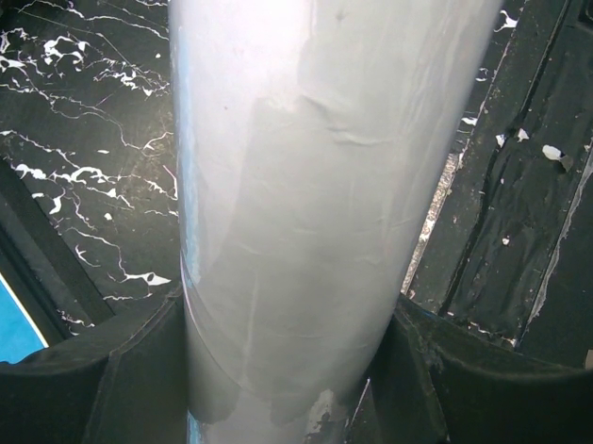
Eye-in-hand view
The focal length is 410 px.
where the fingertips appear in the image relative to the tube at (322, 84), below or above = below
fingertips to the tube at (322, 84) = 9.6 centimetres
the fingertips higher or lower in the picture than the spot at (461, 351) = higher
